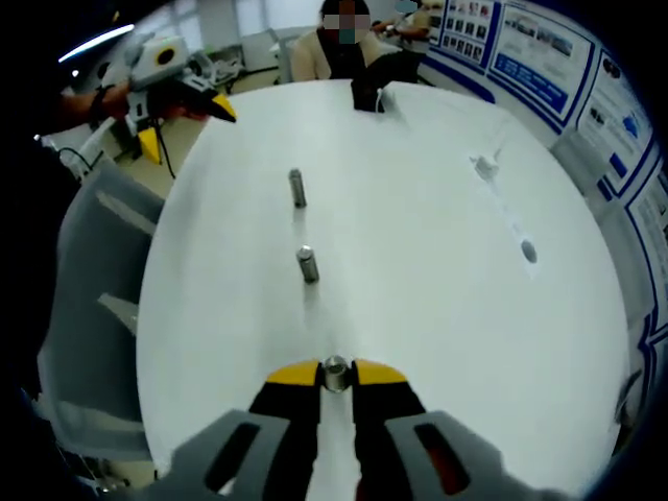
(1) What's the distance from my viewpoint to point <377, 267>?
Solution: 0.240 m
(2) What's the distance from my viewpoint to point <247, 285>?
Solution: 0.228 m
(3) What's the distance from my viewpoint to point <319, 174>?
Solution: 0.308 m
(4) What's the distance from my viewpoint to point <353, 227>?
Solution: 0.265 m
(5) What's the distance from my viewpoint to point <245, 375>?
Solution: 0.184 m
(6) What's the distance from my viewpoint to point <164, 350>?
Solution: 0.185 m
